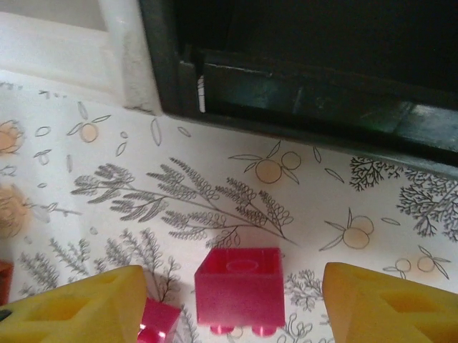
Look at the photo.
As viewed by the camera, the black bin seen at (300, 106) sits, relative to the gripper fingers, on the right.
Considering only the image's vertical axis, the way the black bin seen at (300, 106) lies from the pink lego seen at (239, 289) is up.
